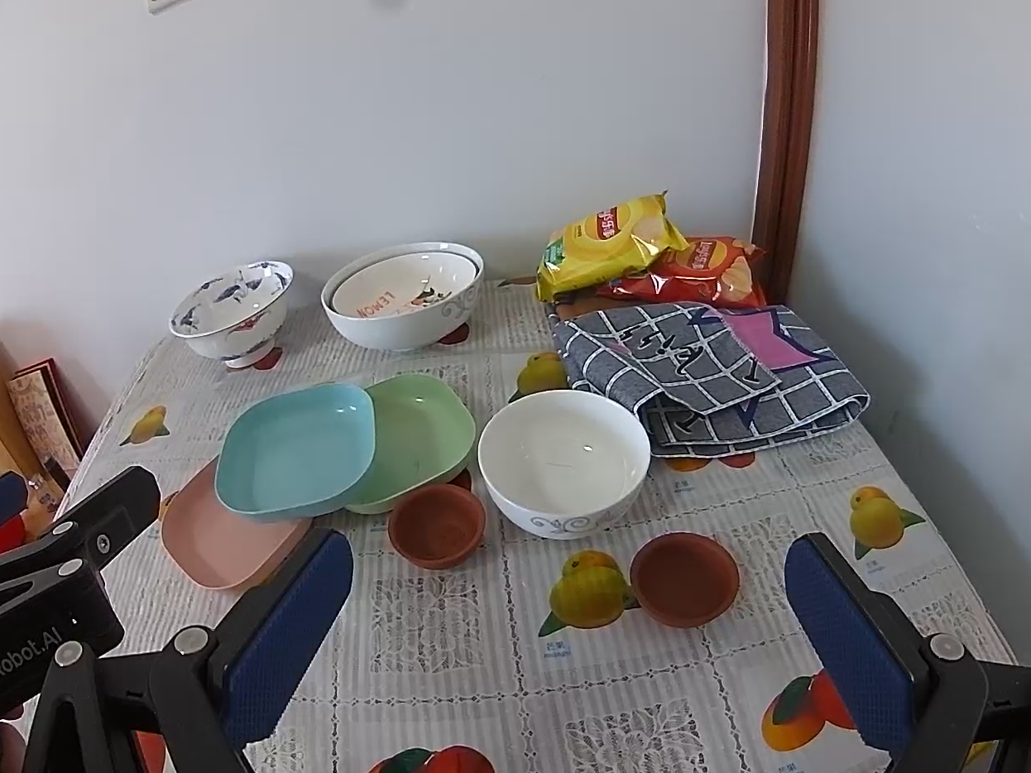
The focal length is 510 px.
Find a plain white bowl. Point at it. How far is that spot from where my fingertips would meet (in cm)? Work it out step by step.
Where the fingertips would meet: at (574, 530), depth: about 12.9 cm
Plain white bowl: at (563, 462), depth: about 39.7 cm
Ahead = object depth - fingertip depth = 39.7 - 12.9 = 26.8 cm
Right of the fingertips: about -0.6 cm
Down from the fingertips: about 2.0 cm
Distance = sqrt(ahead^2 + right^2 + down^2) = sqrt(26.8^2 + (-0.6)^2 + 2.0^2) = 26.9 cm
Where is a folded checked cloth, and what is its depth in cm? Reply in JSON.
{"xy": [713, 374], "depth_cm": 47.3}
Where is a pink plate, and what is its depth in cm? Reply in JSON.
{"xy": [225, 540], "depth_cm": 34.9}
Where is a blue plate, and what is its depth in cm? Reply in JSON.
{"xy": [297, 448], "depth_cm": 39.6}
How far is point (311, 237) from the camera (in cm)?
62.1
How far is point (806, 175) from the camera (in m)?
0.635
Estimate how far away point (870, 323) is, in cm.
57.3
